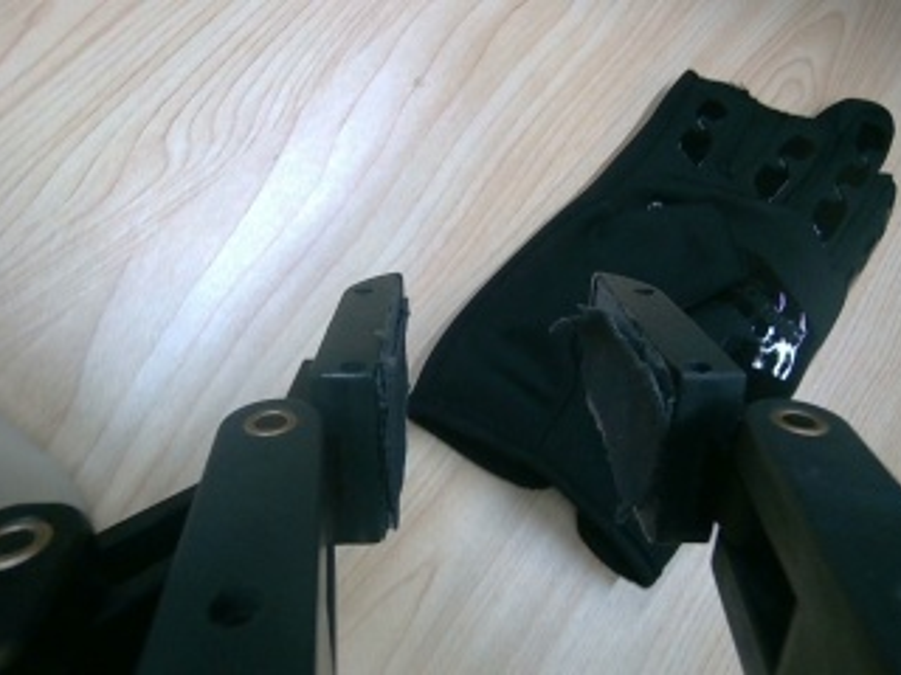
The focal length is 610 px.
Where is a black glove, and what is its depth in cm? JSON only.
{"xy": [736, 206], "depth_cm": 21.9}
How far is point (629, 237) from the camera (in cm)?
21.2
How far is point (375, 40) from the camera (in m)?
0.24
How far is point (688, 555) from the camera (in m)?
0.19
